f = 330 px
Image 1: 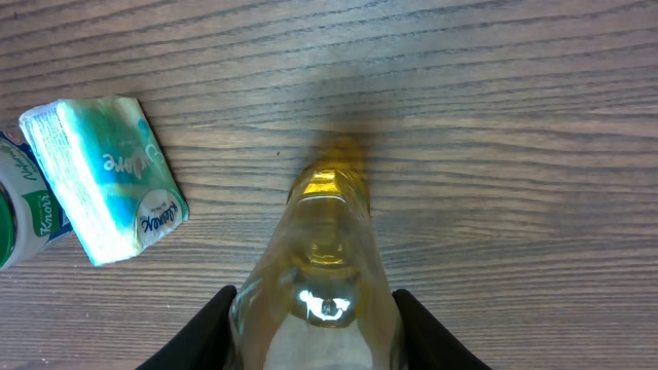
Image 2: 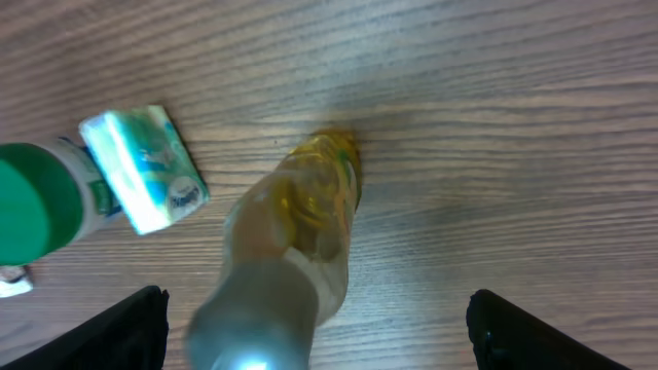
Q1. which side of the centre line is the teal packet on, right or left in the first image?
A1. Left.

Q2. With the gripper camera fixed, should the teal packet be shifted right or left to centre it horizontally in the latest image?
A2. Right.

